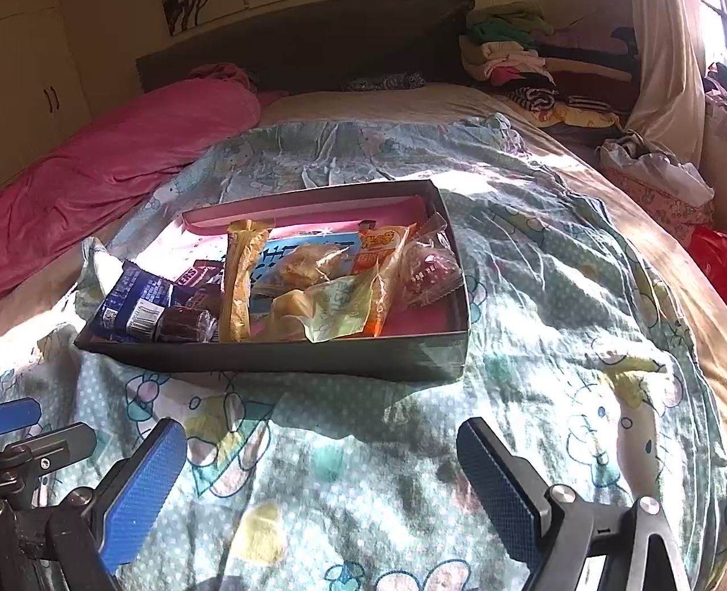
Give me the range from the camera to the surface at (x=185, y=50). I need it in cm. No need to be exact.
Maybe 169 centimetres.
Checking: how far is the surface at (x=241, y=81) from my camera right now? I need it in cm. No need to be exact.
That's 111 centimetres.
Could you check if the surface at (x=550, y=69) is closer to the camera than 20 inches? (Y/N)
N
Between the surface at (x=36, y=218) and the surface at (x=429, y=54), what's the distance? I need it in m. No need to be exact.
Around 1.95 metres, point to point.
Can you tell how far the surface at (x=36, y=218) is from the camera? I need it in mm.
About 452 millimetres.
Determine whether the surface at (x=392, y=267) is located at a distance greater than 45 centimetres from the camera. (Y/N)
N
